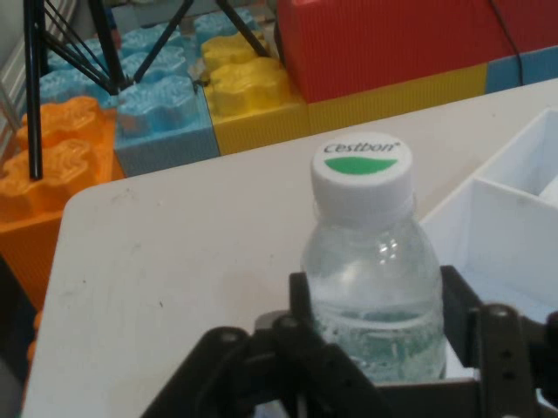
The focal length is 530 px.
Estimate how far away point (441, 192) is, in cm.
43.9
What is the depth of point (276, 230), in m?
0.43
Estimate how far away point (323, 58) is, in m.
0.76
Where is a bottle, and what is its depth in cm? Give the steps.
Pixel: (370, 266)
Edges: (306, 275), (431, 248)
Size in pixels = √((431 - 306)² + (275 - 248)²) = 128 px
True size ≈ 4.2 cm
Distance from the camera = focal length × true size / size in pixels = 530 × 4.2 / 128 = 17.4 cm
